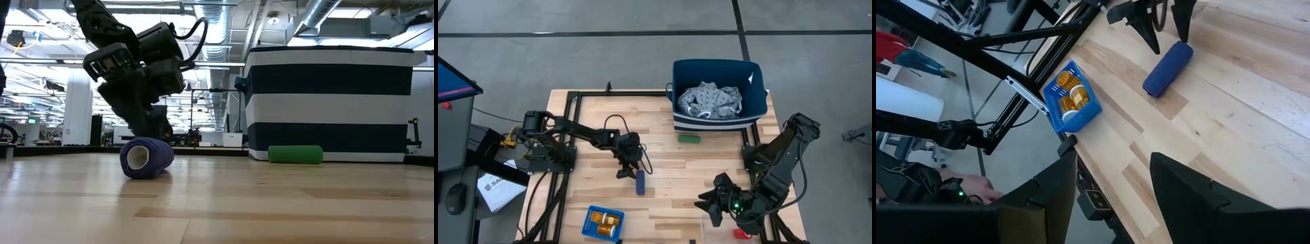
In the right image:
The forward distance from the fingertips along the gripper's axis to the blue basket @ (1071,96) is 41.6 centimetres.
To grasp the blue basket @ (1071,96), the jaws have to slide left.
